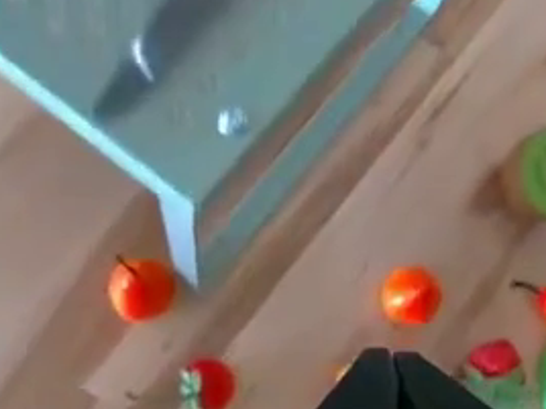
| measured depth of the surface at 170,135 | 0.201 m. |
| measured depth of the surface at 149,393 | 0.321 m. |
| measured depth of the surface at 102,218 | 0.345 m. |
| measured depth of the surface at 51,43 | 0.205 m. |
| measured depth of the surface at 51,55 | 0.204 m. |
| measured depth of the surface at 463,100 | 0.392 m. |
